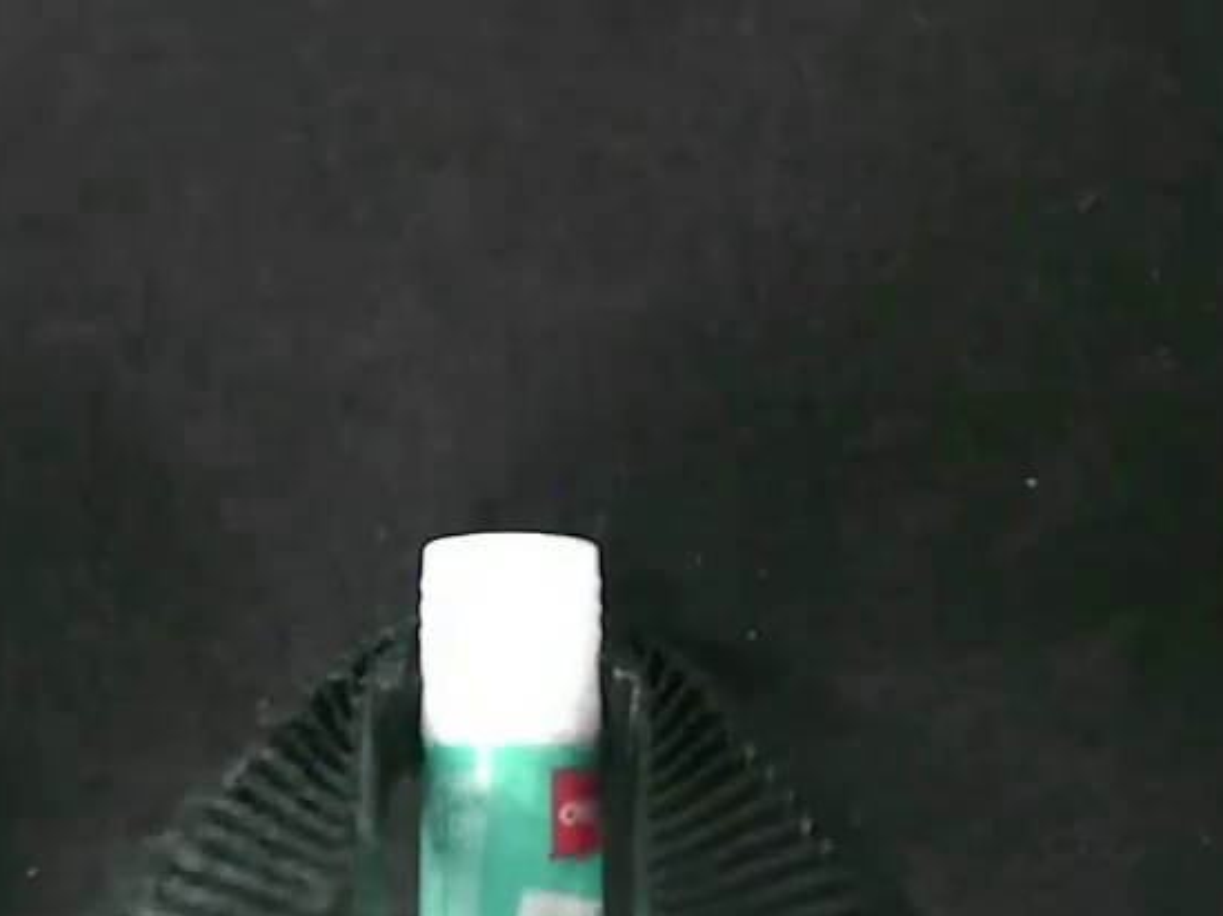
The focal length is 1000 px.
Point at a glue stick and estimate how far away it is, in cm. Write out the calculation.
Pixel: (510, 616)
Edge pixels: (423, 800), (597, 800)
Size in the image = 597 − 423 = 174 px
Physical size ≈ 2.0 cm
Distance = focal length × physical size ÷ size in the image = 1000 × 2.0 ÷ 174 = 11.5 cm
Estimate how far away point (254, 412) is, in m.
0.12
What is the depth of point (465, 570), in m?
0.12
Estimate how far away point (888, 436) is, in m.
0.12
